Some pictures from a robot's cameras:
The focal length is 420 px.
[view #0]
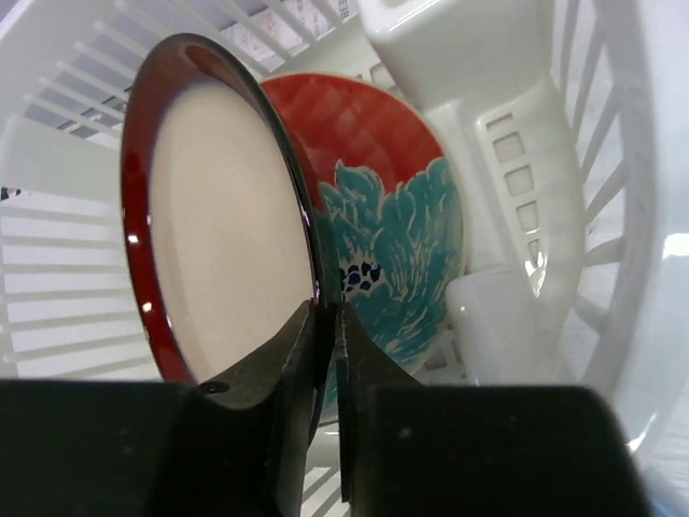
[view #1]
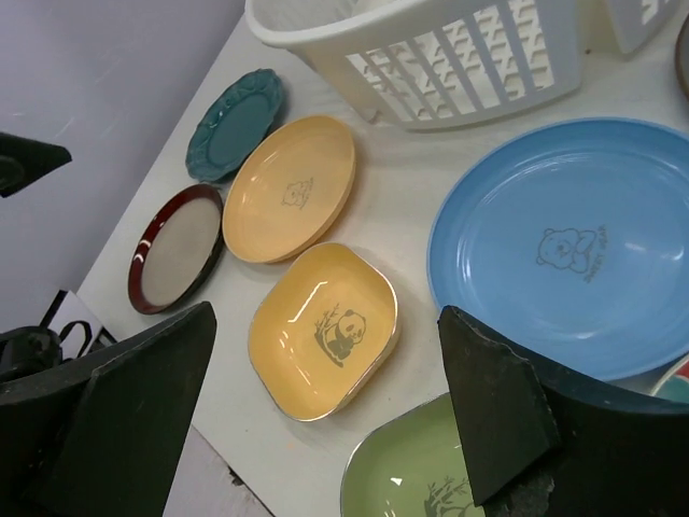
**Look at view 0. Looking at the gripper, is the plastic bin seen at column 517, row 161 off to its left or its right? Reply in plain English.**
Pretty sure it's right.

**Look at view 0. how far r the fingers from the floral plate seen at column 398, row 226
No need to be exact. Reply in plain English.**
It measures 11cm.

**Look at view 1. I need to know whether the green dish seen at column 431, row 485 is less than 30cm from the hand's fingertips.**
Yep

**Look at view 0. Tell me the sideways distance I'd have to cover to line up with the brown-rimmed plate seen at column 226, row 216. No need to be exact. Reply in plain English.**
Something like 5cm to the left.

